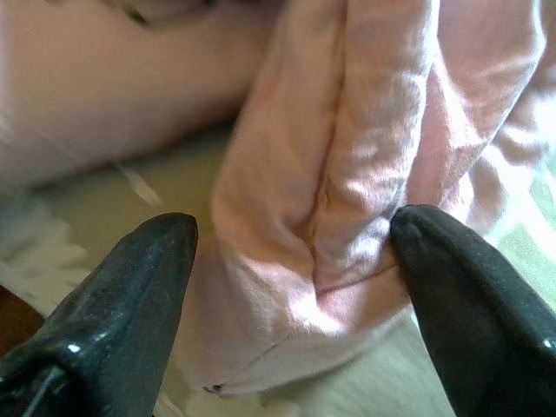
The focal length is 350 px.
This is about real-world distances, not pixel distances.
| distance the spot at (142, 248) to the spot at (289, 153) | 38 mm |
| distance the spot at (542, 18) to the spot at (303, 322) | 98 mm |
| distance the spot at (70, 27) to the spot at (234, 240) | 85 mm |
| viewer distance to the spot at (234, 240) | 85 mm |
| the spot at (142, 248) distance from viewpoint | 74 mm |
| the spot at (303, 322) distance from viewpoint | 86 mm |
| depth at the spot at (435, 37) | 70 mm |
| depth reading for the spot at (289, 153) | 79 mm |
